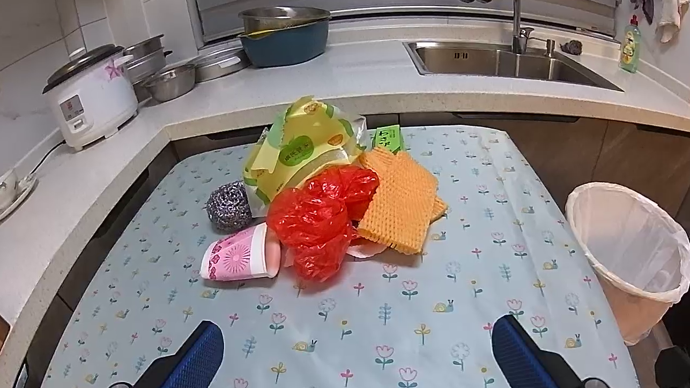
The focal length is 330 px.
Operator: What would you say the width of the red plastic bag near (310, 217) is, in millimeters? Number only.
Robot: 88
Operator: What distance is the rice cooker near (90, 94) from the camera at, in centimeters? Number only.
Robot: 55.4
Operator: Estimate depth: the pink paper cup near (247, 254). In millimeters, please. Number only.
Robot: 338
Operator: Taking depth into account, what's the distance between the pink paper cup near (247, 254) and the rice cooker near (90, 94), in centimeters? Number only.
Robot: 65.7
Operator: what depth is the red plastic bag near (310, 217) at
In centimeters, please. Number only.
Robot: 31.7
